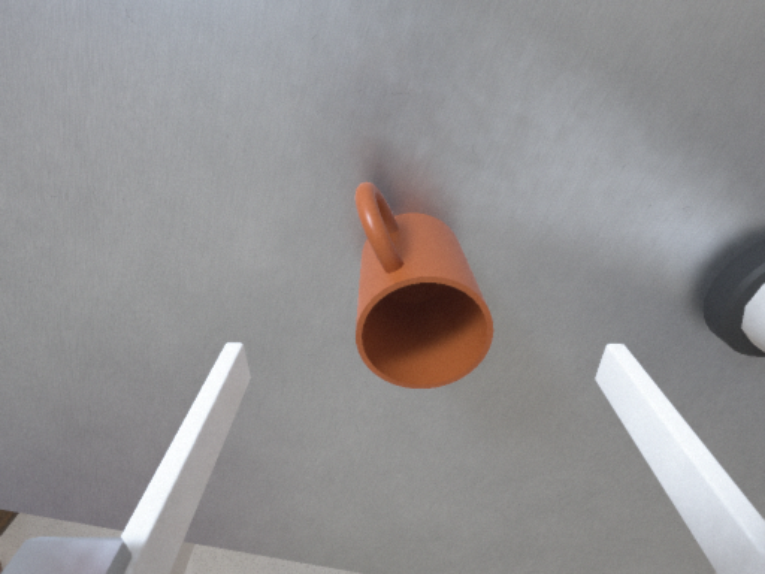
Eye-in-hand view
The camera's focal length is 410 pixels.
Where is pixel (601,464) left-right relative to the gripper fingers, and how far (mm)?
187 right

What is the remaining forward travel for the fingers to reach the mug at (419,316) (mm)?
133

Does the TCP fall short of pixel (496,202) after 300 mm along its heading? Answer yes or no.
No.

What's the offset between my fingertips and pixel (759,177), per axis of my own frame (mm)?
214 right; 8 up; 160 forward

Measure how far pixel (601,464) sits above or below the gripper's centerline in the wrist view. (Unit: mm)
252 down

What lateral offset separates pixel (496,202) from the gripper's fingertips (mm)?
57 right

